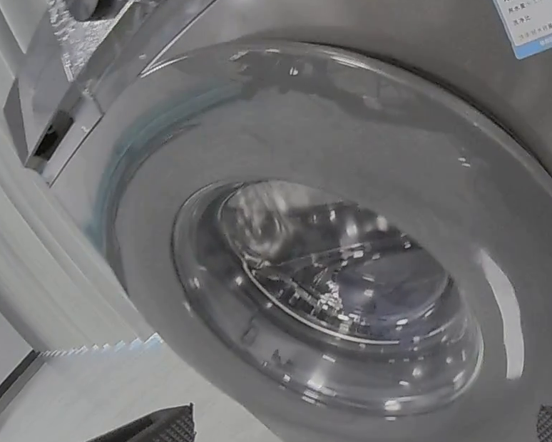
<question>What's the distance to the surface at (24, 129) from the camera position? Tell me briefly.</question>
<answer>The distance from the camera to the surface at (24, 129) is 0.430m.</answer>
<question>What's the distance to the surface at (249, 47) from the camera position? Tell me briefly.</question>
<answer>The distance from the camera to the surface at (249, 47) is 0.234m.</answer>
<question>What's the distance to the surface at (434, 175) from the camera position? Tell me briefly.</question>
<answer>The distance from the camera to the surface at (434, 175) is 0.226m.</answer>
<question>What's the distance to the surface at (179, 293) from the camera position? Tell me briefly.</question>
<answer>The distance from the camera to the surface at (179, 293) is 0.460m.</answer>
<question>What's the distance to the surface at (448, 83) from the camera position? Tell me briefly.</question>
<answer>The distance from the camera to the surface at (448, 83) is 0.188m.</answer>
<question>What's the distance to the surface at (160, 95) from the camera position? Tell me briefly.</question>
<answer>The distance from the camera to the surface at (160, 95) is 0.295m.</answer>
